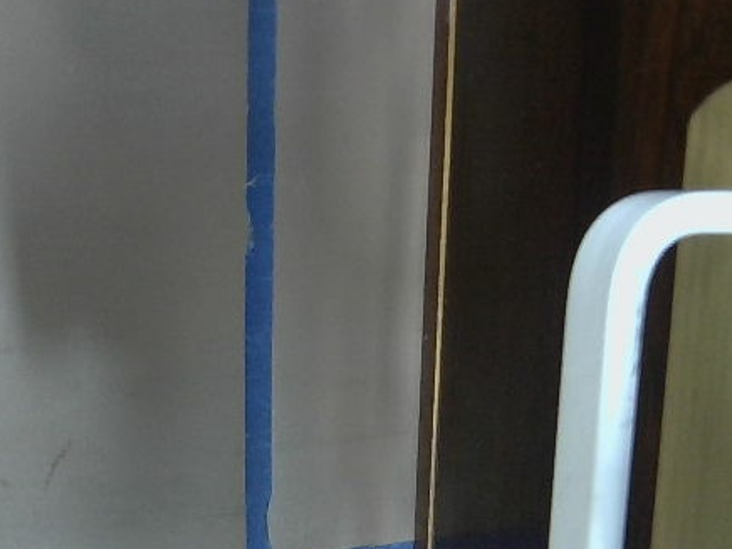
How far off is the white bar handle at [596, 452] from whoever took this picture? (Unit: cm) The camera is 13.8 cm from the white bar handle at [596, 452].
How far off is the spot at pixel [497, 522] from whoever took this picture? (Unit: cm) The camera is 25.2 cm from the spot at pixel [497, 522].
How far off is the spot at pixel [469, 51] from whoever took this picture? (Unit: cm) The camera is 26.7 cm from the spot at pixel [469, 51].
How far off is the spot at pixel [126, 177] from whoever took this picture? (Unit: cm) The camera is 25.3 cm from the spot at pixel [126, 177].
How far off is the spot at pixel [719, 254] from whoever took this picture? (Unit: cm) The camera is 15.1 cm from the spot at pixel [719, 254].
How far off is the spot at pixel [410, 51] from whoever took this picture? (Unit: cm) The camera is 28.5 cm from the spot at pixel [410, 51].
